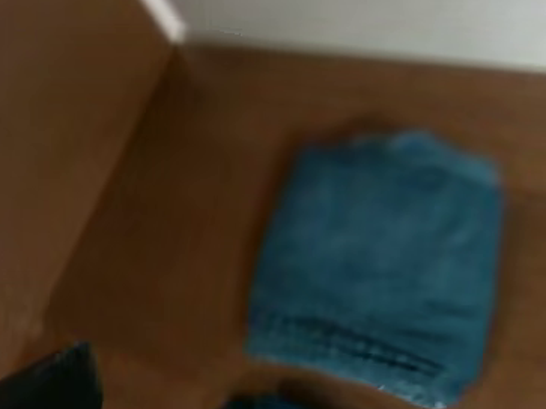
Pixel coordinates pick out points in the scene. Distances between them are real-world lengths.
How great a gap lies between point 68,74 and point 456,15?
1.444 feet

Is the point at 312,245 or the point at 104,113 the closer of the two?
the point at 312,245

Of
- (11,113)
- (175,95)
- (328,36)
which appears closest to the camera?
(11,113)

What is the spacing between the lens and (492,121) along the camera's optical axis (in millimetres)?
507

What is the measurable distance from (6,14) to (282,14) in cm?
29.2

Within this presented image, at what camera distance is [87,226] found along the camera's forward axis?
0.633 m

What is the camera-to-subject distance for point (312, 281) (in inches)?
17.97

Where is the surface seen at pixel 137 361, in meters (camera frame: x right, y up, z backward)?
(-0.139, -0.164, -0.536)

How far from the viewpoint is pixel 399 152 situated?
0.453 m

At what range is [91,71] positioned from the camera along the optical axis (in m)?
0.614

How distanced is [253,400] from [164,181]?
285mm

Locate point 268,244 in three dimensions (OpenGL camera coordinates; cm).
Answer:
(-0.3, -3.9, -49.2)

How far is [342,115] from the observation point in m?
0.575

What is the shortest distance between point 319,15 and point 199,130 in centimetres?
20.7

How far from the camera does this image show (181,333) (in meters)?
0.533

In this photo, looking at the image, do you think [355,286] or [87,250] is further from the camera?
[87,250]

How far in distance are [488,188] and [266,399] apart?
0.930 feet

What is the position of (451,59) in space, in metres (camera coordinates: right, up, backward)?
(0.214, 0.174, -0.556)

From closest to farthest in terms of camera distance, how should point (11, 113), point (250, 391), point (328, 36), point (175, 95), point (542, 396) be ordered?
1. point (542, 396)
2. point (250, 391)
3. point (11, 113)
4. point (328, 36)
5. point (175, 95)

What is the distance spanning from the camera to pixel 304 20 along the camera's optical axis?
0.602 metres

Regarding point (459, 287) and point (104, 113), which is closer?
point (459, 287)

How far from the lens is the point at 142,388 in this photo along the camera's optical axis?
1.713 feet

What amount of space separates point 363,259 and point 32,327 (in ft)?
1.303
